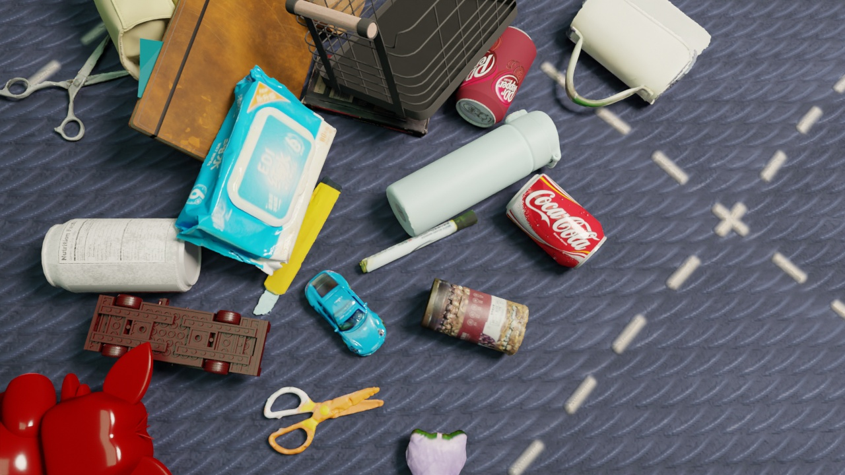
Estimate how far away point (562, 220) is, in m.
0.65
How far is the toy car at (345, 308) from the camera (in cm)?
65.7
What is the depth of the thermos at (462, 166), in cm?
69.3
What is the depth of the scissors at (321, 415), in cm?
64.0
